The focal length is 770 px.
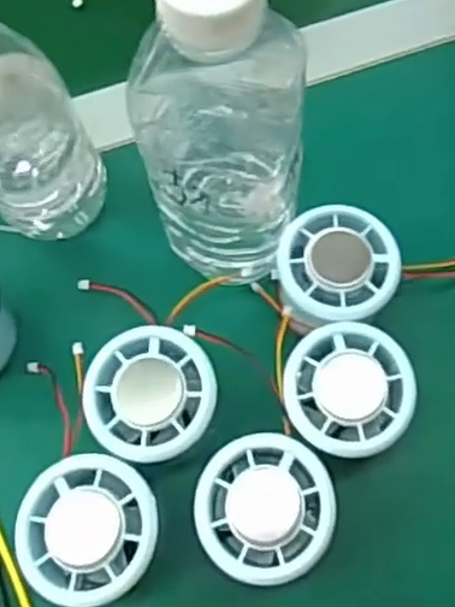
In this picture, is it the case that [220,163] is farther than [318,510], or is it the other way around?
[318,510]

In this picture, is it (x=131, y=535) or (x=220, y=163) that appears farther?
(x=131, y=535)

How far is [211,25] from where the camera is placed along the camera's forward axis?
208mm

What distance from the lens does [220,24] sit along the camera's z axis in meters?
0.209

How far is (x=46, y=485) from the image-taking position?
339 millimetres

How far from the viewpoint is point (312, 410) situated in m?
0.345

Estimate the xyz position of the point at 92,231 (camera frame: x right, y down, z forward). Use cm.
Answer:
(-7.5, -4.1, 43.3)

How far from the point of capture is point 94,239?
43.3 centimetres

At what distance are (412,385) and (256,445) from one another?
0.237 ft

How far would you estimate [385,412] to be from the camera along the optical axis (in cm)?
34.0

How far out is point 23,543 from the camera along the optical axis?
13.14 inches

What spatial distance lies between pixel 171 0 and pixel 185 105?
70 millimetres

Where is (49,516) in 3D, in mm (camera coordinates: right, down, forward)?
(-73, 86, 337)

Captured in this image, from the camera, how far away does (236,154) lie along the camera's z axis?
0.292m

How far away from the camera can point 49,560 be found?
0.333 meters

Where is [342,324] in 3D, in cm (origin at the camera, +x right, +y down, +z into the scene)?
(5.2, 0.9, 35.1)

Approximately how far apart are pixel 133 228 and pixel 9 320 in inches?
3.34

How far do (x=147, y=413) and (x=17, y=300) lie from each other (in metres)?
0.113

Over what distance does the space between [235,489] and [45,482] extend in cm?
8.0

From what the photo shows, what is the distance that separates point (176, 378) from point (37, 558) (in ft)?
0.292
